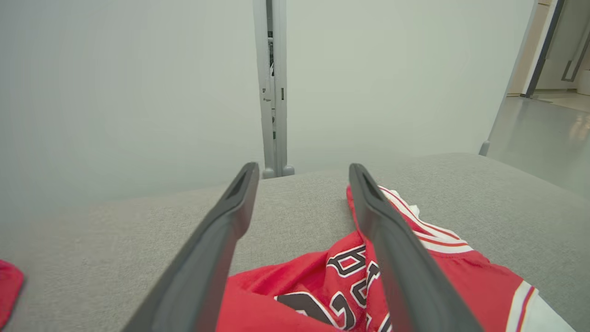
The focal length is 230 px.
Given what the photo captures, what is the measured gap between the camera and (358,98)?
74.4 cm

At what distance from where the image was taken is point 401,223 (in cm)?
7.2

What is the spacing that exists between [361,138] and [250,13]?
0.522 m

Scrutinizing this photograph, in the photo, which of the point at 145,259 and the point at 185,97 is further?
the point at 185,97

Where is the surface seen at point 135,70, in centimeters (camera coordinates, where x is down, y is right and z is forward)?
(-21.9, -39.4, 54.6)

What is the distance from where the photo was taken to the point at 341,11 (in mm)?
618

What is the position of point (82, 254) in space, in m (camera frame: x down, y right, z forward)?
(0.124, -0.272, 0.276)

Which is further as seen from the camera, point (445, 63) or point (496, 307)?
point (445, 63)

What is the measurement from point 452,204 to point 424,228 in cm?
13.7

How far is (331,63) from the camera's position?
671 mm

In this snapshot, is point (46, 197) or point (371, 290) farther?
point (46, 197)

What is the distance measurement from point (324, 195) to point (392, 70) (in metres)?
0.560

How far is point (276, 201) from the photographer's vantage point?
378mm

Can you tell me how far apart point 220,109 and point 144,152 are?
25.0 centimetres

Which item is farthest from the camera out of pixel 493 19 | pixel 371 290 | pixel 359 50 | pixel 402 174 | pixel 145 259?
pixel 493 19

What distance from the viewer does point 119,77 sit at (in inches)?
21.34

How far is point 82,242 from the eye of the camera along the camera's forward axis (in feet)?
0.967

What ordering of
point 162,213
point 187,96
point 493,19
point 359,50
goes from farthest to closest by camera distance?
1. point 493,19
2. point 359,50
3. point 187,96
4. point 162,213

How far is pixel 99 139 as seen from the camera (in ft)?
1.920

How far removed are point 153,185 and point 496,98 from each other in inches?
53.05

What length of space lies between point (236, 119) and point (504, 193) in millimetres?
647

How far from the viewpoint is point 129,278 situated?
24.6cm

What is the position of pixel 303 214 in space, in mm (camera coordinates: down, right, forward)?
(85, 14, 346)
